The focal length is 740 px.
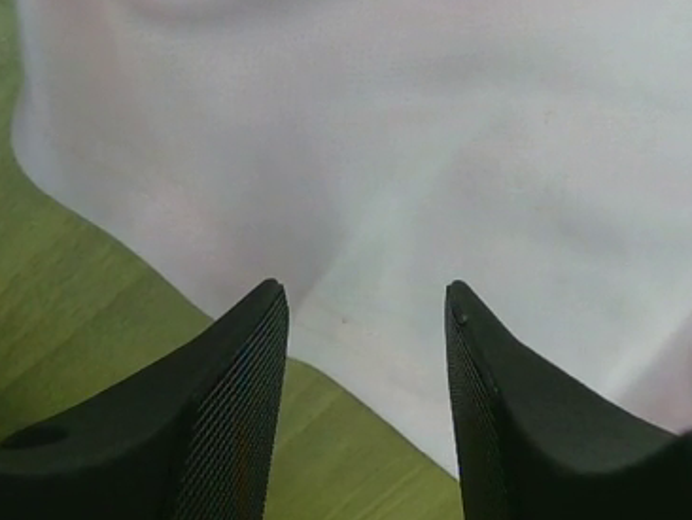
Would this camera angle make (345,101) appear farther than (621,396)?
No

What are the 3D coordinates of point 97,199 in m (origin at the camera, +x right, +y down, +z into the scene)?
(-0.056, -0.014, 0.169)

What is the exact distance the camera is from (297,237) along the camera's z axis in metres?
0.195

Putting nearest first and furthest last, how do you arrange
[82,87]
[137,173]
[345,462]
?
1. [82,87]
2. [137,173]
3. [345,462]

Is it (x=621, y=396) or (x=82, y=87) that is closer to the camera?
(x=82, y=87)

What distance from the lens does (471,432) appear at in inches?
3.98

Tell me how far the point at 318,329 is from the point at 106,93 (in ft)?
0.278

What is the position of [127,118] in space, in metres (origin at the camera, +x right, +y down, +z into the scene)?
(-0.051, -0.033, 0.174)

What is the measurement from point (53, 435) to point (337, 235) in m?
0.125

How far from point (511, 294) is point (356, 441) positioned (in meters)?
0.068

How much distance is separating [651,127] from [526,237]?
0.146 feet

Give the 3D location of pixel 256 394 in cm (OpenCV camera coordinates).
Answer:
(-1.4, 2.1, 11.7)

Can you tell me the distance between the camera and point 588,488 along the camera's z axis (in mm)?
44

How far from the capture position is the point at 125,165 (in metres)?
0.179

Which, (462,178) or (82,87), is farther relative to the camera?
(462,178)

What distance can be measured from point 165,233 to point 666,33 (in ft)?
0.447

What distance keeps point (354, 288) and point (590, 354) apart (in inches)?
3.16

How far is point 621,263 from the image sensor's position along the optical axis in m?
0.213

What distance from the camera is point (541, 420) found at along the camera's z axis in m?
0.079

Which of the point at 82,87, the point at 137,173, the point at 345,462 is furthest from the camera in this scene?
the point at 345,462

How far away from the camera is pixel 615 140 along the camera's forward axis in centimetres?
19.2

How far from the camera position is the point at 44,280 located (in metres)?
0.193

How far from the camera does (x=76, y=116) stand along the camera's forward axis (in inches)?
6.13
